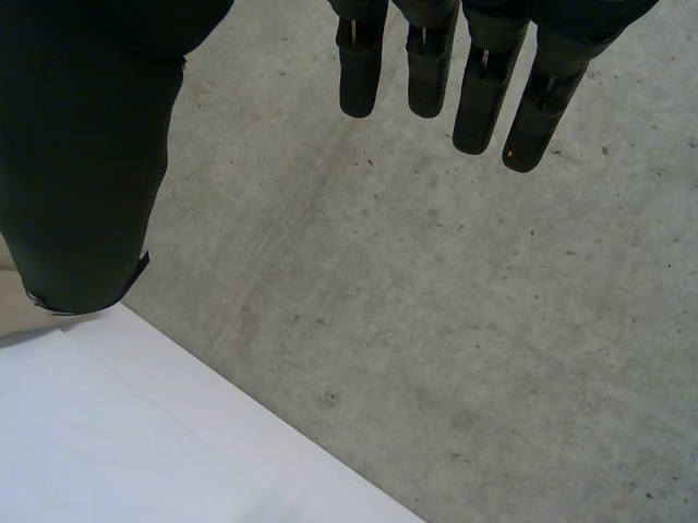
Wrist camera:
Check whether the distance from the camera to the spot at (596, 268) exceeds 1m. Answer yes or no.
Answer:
No.
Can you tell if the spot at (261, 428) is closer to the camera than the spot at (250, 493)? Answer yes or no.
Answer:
No.
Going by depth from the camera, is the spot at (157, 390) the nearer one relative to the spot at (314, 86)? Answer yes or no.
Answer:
Yes.
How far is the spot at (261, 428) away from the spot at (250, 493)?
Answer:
0.147m.
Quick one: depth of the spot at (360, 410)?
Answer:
0.661m.
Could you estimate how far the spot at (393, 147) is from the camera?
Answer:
0.671m.
